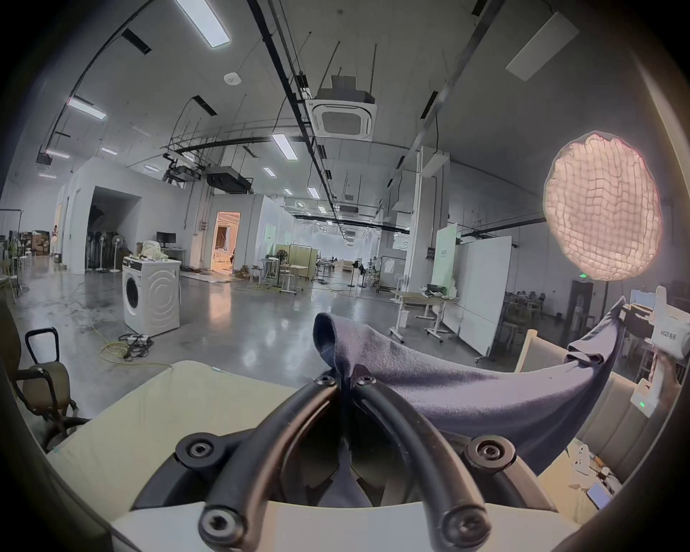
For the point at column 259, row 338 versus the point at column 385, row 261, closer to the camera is the point at column 259, row 338.
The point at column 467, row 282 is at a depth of 11 feet.
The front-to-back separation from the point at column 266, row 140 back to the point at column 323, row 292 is 8 feet.
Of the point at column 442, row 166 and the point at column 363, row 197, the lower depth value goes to the point at column 442, row 166.
